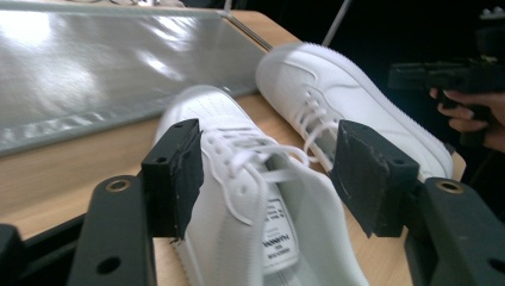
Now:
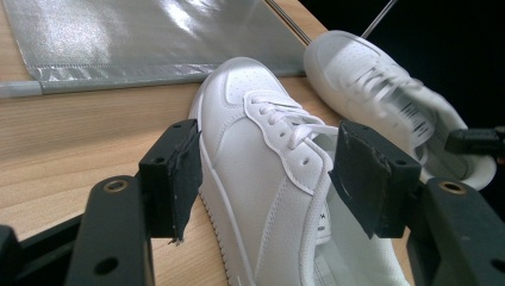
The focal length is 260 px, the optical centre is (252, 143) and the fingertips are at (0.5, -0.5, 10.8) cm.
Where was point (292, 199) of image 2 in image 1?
[233, 231]
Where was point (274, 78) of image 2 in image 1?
[232, 100]
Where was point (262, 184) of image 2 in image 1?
[210, 216]
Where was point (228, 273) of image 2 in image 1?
out of view
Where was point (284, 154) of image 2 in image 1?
[226, 184]
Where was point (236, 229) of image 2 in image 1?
[195, 263]
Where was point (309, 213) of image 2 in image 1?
[248, 245]
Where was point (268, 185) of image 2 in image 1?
[214, 216]
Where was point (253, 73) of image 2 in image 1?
[208, 100]
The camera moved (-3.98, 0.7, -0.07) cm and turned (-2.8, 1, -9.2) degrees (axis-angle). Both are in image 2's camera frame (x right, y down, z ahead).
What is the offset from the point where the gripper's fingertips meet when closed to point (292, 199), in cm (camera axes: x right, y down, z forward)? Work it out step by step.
In image 1: (233, 231)
Lens distortion: small
Without the rotation = (233, 231) rotated by (2.8, -1, 9.2) degrees = (216, 213)
Shift in x = 216 - 292 = -76 px
Pixels from centre = 216 - 252 = -36 px
Depth = (focal length * move right - pixels from centre * move ahead) / shift = (260 * (-3.98) - (-36) * (-0.07)) / (-76) = (-1034.8 - 2.52) / (-76) = -1037.32 / (-76) = 13.6 cm
Right of the camera = (x - centre x) * depth / focal length = (292 - 252) * 13.6 / 260 = 2.1 cm
Down from the camera = (y - centre y) * depth / focal length = (199 - 143) * 13.6 / 260 = 2.9 cm
From the fingertips = (right, down, depth) - fingertips = (2.1, 2.9, 13.6) - (0.5, -0.5, 10.8) = (1.6, 3.4, 2.8) cm
Would closing now pinch that exact spot? no
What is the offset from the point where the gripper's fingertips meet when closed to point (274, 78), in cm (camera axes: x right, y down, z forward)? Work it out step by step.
In image 1: (232, 100)
Lens distortion: small
Without the rotation = (232, 100) rotated by (2.8, -1, 9.2) degrees = (235, 84)
Shift in x = 235 - 274 = -39 px
Pixels from centre = 235 - 252 = -17 px
Depth = (focal length * move right - pixels from centre * move ahead) / shift = (260 * (-3.98) - (-17) * (-0.07)) / (-39) = (-1034.8 - 1.19) / (-39) = -1035.99 / (-39) = 26.6 cm
Right of the camera = (x - centre x) * depth / focal length = (274 - 252) * 26.6 / 260 = 2.3 cm
Down from the camera = (y - centre y) * depth / focal length = (78 - 143) * 26.6 / 260 = -6.7 cm
From the fingertips = (right, down, depth) - fingertips = (2.3, -6.7, 26.6) - (0.5, -0.5, 10.8) = (1.8, -6.2, 15.8) cm
Would closing now pinch that exact spot? no
